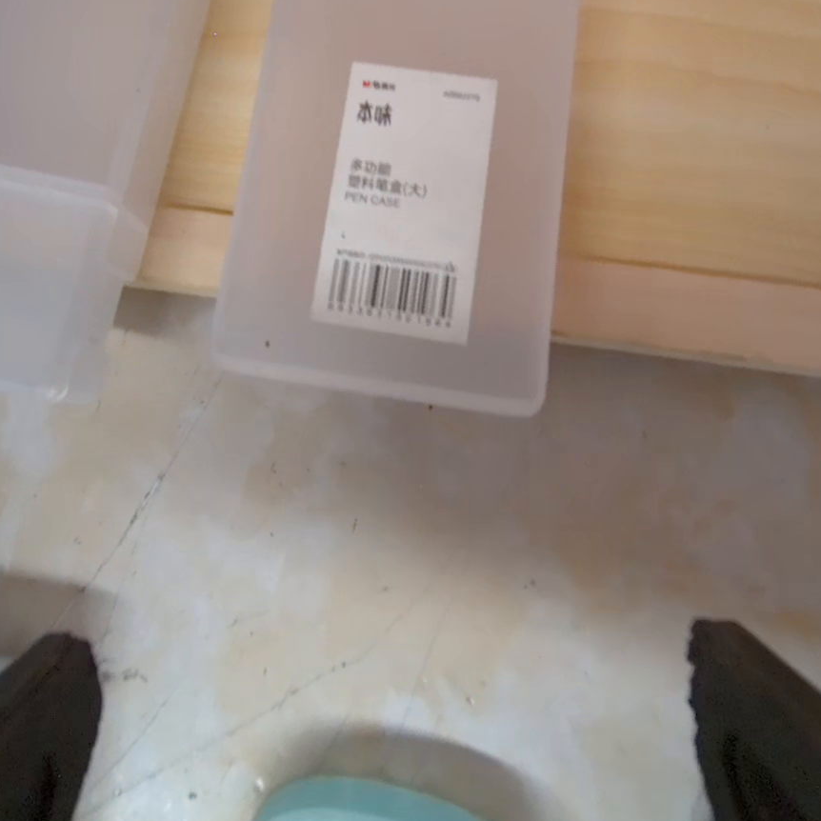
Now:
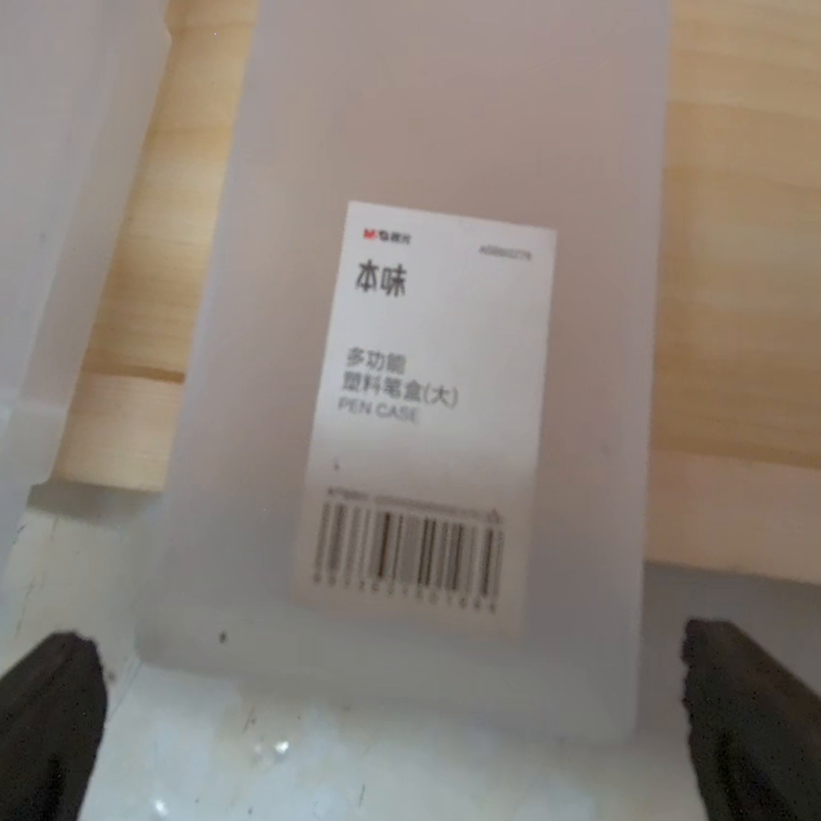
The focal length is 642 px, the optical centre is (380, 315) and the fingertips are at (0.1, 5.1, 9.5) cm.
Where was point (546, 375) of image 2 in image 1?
[488, 178]
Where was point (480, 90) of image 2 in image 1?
out of view
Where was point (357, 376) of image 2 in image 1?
[357, 177]
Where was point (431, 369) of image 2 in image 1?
[409, 172]
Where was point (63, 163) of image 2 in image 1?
[148, 43]
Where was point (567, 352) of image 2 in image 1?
[503, 163]
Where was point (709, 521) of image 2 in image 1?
[614, 310]
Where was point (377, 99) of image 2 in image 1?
out of view
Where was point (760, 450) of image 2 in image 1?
[657, 262]
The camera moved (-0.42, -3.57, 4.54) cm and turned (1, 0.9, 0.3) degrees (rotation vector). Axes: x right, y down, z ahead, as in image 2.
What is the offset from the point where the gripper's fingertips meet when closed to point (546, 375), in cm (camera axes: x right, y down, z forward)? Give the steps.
In image 1: (488, 178)
Lens distortion: small, but non-square pixels can throw off triangulation
Depth ≈ 10.2 cm
Right of the camera = (x - centre x) * depth / focal length = (546 - 380) * 10.2 / 642 = 2.6 cm
Down from the camera = (y - centre y) * depth / focal length = (375 - 315) * 10.2 / 642 = 1.0 cm
Offset = (right, down, depth) - fingertips = (2.6, 1.0, 10.2) - (0.1, 5.1, 9.5) = (2.5, -4.1, 0.7) cm
Between the fingers? no
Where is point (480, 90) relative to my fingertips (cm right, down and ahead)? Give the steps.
In image 1: out of view, so can't triangulate
Depth ≈ 11.5 cm
Right of the camera ≈ 1.8 cm
Down from the camera ≈ -3.8 cm
Offset = (right, down, depth) - fingertips = (1.8, -3.8, 11.5) - (0.1, 5.1, 9.5) = (1.7, -8.9, 2.0) cm
Between the fingers? no
